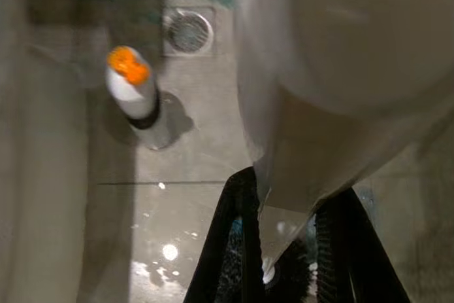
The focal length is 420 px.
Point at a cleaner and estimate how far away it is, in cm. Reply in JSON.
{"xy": [130, 78], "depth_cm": 51.0}
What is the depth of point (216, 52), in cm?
79.9
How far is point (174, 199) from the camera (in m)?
0.760
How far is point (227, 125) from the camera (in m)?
0.779
